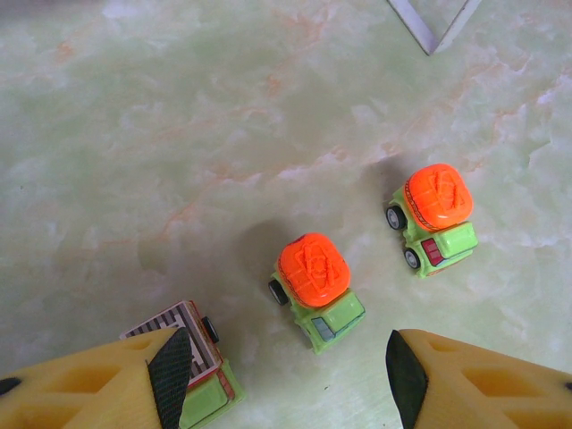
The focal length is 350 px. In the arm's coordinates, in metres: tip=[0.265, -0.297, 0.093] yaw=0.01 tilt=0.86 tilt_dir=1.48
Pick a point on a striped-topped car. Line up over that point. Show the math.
Striped-topped car: pixel (202, 343)
Where the gripper would land: (271, 330)
Error right in the image ~ -0.028 m
Error up in the image ~ -0.007 m
Image right, in the arm's axes = (cos(yaw), sin(yaw)) = (cos(0.01), sin(0.01)) = (1.000, 0.010)
Image up, in the arm's axes = (-sin(yaw), cos(yaw)) = (-0.010, 1.000)
Move = error right * image right + error up * image up = -0.028 * (1.000, 0.010) + (-0.007) * (-0.010, 1.000) = (-0.028, -0.007) m
Goal = tip + move = (0.265, -0.297) + (-0.028, -0.007) = (0.237, -0.304) m
Length of the move = sqrt((-0.028)**2 + (-0.007)**2) = 0.029 m
Lined up before the move (within 0.02 m)? 0.029 >= 0.02, so no
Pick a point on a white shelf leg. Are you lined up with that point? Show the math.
White shelf leg: pixel (417, 26)
Where the gripper would land: (271, 330)
Error right in the image ~ 0.091 m
Error up in the image ~ 0.192 m
Image right, in the arm's axes = (cos(yaw), sin(yaw)) = (cos(0.01), sin(0.01)) = (1.000, 0.010)
Image up, in the arm's axes = (-sin(yaw), cos(yaw)) = (-0.010, 1.000)
Move = error right * image right + error up * image up = 0.091 * (1.000, 0.010) + 0.192 * (-0.010, 1.000) = (0.089, 0.193) m
Goal = tip + move = (0.265, -0.297) + (0.089, 0.193) = (0.354, -0.104) m
Length of the move = sqrt(0.089**2 + 0.193**2) = 0.213 m
Lined up (within 0.02 m)? 0.213 >= 0.02, so no
